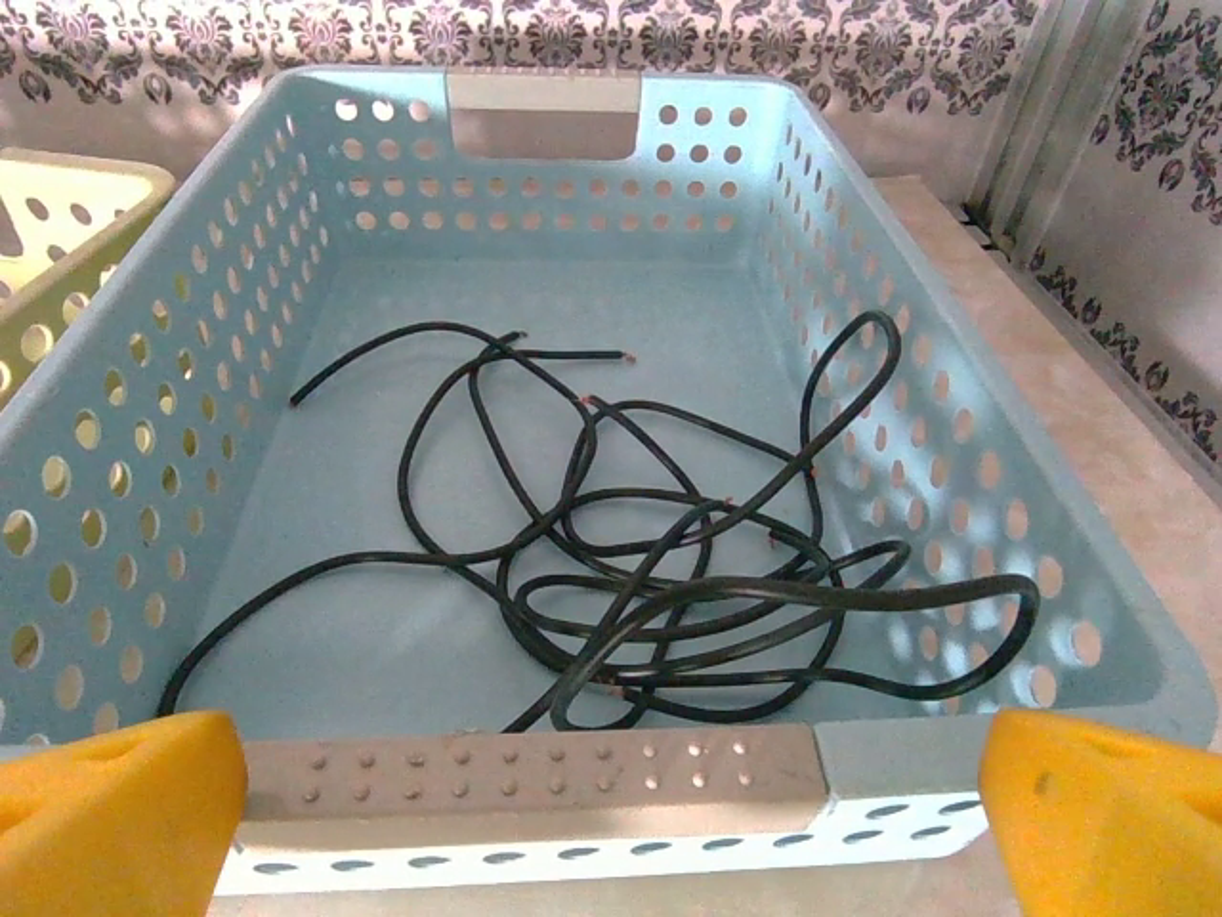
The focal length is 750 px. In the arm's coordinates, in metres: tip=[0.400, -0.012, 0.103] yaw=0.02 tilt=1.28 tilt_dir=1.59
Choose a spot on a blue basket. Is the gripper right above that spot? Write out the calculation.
Blue basket: at (684, 220)
Spot straight below the gripper: (614, 782)
Error right in the image ≈ 0.035 m
Error up in the image ≈ 0.282 m
Image right, in the arm's axes = (cos(yaw), sin(yaw)) = (cos(0.02), sin(0.02)) = (1.000, 0.020)
Image up, in the arm's axes = (-sin(yaw), cos(yaw)) = (-0.020, 1.000)
Move = error right × image right + error up × image up = 0.035 × (1.000, 0.020) + 0.282 × (-0.020, 1.000) = (0.029, 0.283) m
Goal = tip + move = (0.400, -0.012) + (0.029, 0.283) = (0.429, 0.271) m
Distance to move = √(0.029² + 0.283²) = 0.284 m
Lined up (within 0.02 m)? 0.284 ≥ 0.02, so no
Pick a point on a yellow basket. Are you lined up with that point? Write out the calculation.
Yellow basket: at (73, 211)
Spot straight below the gripper: (614, 782)
Error right in the image ≈ -0.172 m
Error up in the image ≈ 0.185 m
Image right, in the arm's axes = (cos(yaw), sin(yaw)) = (cos(0.02), sin(0.02)) = (1.000, 0.020)
Image up, in the arm's axes = (-sin(yaw), cos(yaw)) = (-0.020, 1.000)
Move = error right × image right + error up × image up = -0.172 × (1.000, 0.020) + 0.185 × (-0.020, 1.000) = (-0.176, 0.182) m
Goal = tip + move = (0.400, -0.012) + (-0.176, 0.182) = (0.224, 0.170) m
Distance to move = √((-0.176)² + 0.182²) = 0.253 m
Lined up (within 0.02 m)? 0.253 ≥ 0.02, so no
